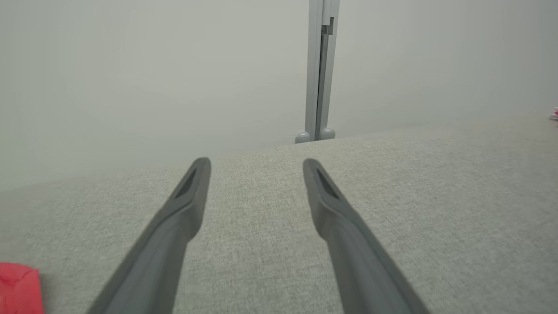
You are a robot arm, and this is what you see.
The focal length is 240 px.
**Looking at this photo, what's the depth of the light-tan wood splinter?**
No light-tan wood splinter in view, so I can't say.

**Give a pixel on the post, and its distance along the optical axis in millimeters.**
(x=321, y=62), 562 millimeters

